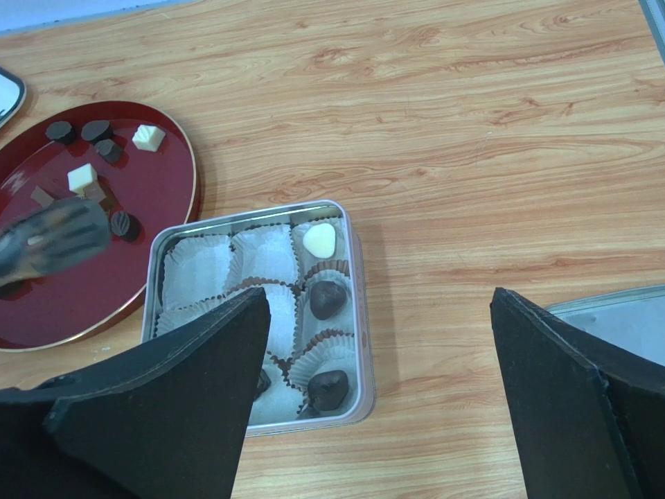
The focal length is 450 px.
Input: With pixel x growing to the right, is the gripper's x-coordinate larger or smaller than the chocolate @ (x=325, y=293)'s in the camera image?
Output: larger
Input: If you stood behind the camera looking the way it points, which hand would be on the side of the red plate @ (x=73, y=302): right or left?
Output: left
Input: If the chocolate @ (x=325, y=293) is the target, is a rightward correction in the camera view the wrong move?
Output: yes
